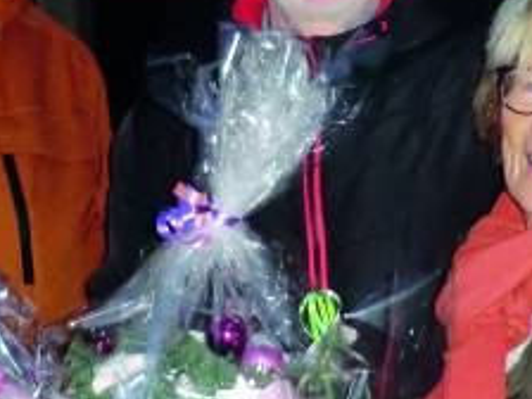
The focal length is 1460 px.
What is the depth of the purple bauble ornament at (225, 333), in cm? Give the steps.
Endpoints: (227, 313), (227, 356)
Real size ≈ 6.7 cm
Size in the image = 356 - 313 = 43 px
Distance from the camera = focal length * real size / size in the image = 1460 * 6.7 / 43 = 227.5 cm
